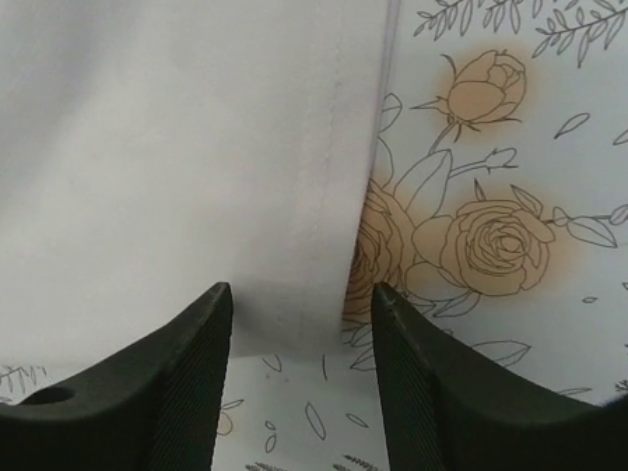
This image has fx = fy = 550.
deeper object, the surface at [562, 97] vs the surface at [217, 165] - The surface at [217, 165]
measured depth of the surface at [497, 194] - 13.8 cm
deeper of the surface at [593, 185] and the surface at [14, 35] - The surface at [14, 35]
d_depth(the surface at [199, 140], the surface at [590, 113]) - 3.4 cm
